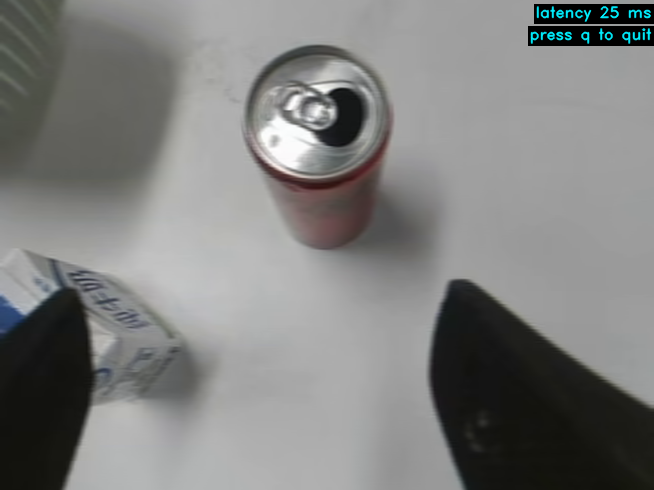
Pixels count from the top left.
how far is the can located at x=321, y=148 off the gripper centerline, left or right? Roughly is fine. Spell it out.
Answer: one inch to the right
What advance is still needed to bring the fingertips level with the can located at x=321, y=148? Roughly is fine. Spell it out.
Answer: five inches
